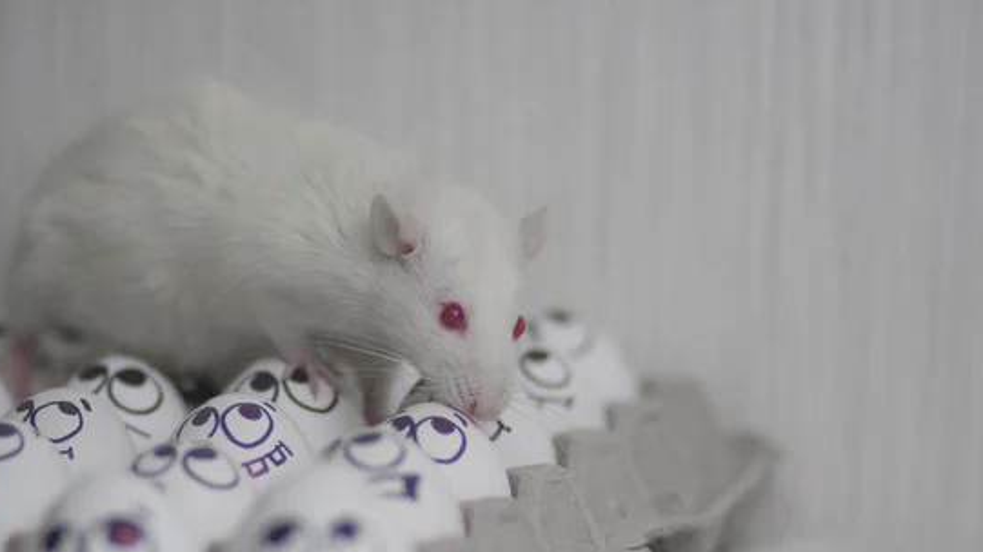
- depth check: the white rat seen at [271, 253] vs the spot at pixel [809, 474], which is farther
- the spot at pixel [809, 474]
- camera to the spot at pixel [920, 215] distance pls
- 60.2 centimetres
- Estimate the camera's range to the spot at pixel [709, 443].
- 60.0 centimetres
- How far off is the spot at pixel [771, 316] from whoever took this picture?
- 62.4 centimetres
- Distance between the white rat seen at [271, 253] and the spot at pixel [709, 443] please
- 17.1 centimetres
